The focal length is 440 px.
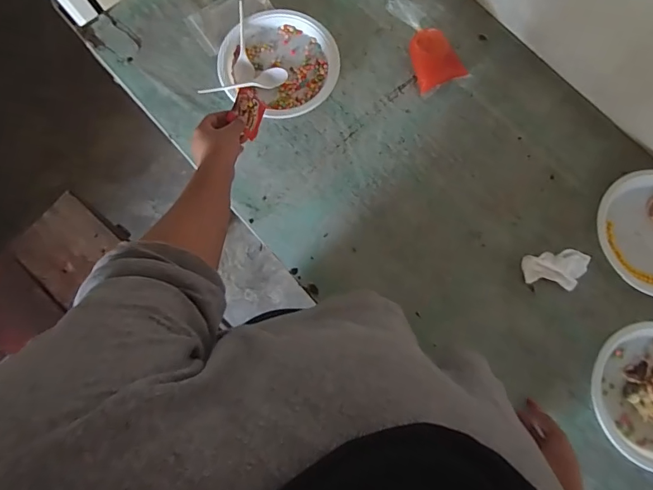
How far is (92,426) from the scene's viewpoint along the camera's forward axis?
0.206m

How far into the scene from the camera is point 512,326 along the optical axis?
2.270ft

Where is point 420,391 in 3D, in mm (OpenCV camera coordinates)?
(62, 94, 292)

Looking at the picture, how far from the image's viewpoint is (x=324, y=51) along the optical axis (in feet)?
2.525

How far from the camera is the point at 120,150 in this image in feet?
5.321

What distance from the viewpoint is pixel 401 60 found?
768mm

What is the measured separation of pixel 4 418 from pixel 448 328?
1.934 ft

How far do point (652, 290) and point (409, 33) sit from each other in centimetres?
60.0

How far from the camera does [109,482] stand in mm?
190

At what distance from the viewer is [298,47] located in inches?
30.47

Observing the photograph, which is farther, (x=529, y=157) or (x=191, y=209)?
(x=529, y=157)

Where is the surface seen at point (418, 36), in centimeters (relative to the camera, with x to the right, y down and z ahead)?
(16.1, -36.4, 72.6)

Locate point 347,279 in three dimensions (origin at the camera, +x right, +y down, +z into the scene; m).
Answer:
(0.036, 0.053, 0.715)

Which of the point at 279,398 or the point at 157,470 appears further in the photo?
the point at 279,398

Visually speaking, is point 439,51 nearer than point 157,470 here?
No

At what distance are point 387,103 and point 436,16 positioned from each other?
0.207m

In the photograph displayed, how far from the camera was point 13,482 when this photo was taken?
0.185 m

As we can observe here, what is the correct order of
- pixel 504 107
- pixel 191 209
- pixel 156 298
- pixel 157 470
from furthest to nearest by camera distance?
pixel 504 107, pixel 191 209, pixel 156 298, pixel 157 470

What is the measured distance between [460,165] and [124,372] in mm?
631

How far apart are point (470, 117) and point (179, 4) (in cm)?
58.0

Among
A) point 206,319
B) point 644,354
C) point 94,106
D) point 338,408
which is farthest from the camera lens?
point 94,106

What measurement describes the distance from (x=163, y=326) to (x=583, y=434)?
0.631 m

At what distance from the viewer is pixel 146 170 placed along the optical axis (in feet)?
5.163
